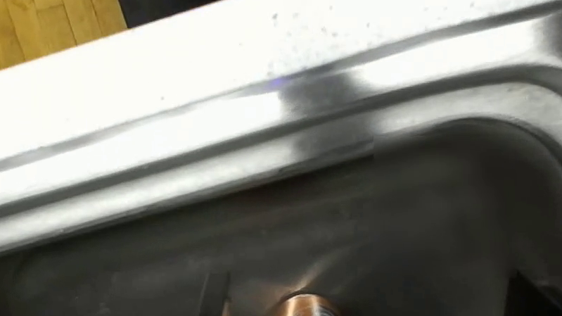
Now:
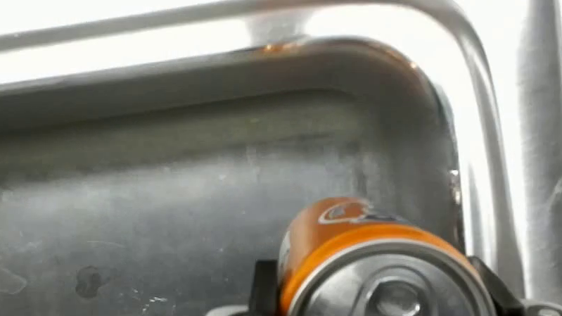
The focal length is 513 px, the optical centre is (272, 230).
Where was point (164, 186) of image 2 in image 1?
[264, 249]
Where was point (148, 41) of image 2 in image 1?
[270, 152]
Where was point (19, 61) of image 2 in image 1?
[149, 187]
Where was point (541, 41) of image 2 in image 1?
out of view
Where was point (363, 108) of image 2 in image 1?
[458, 152]
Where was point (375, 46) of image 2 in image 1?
[494, 123]
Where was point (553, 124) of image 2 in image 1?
out of view
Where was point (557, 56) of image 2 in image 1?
out of view
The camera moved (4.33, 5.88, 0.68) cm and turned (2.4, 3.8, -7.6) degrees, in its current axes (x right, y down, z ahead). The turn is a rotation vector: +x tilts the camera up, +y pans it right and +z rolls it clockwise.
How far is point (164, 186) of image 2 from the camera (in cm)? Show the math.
Match in image 1: (264, 249)
Lens distortion: small
Corrected for the turn = (264, 249) rotated by (-2.4, -3.8, 7.6) degrees = (226, 267)
Shift in y = 267 - 186 = 81 px
Pixels from centre = 267 - 230 = 37 px
Depth = (focal length * move down - pixels from centre * move ahead) / shift = (513 * 5.88 - 37 * 0.68) / 81 = (3016.44 - 25.16) / 81 = 2991.28 / 81 = 36.9 cm
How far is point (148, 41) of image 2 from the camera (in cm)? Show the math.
Match in image 1: (270, 152)
Lens distortion: small
Corrected for the turn = (270, 152) rotated by (-2.4, -3.8, 7.6) degrees = (245, 172)
Shift in y = 172 - 41 = 131 px
Pixels from centre = 172 - 230 = -58 px
Depth = (focal length * move down - pixels from centre * move ahead) / shift = (513 * 5.88 - (-58) * 0.68) / 131 = (3016.44 - (-39.44)) / 131 = 3055.88 / 131 = 23.3 cm
